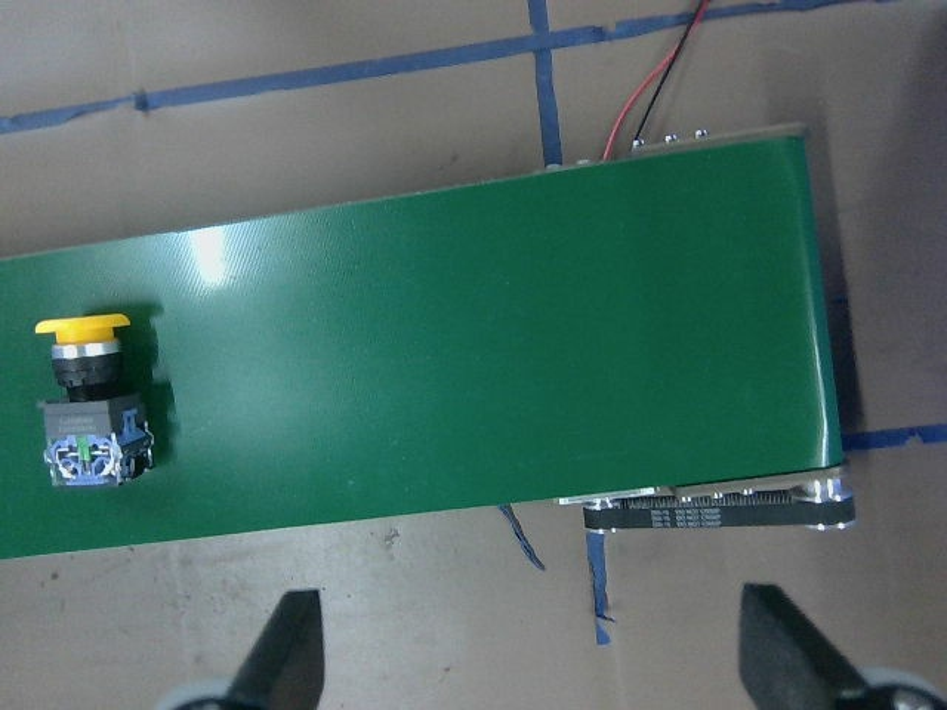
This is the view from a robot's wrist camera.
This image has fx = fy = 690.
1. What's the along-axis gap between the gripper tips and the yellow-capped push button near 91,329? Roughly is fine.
0.17 metres
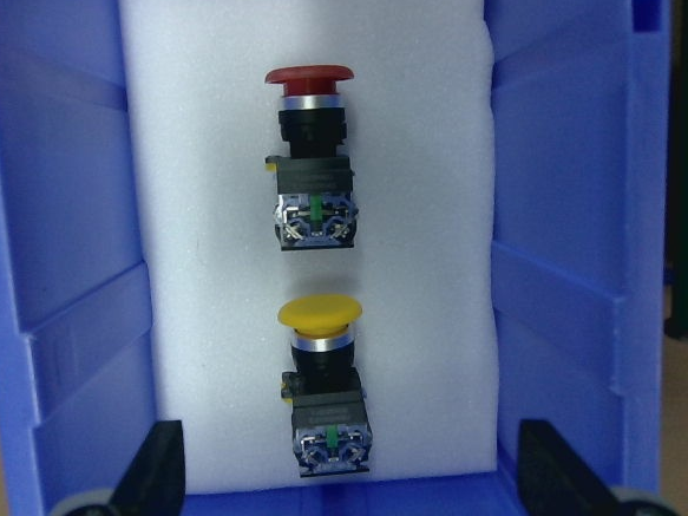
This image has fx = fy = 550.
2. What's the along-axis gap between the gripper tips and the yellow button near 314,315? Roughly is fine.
0.09 metres
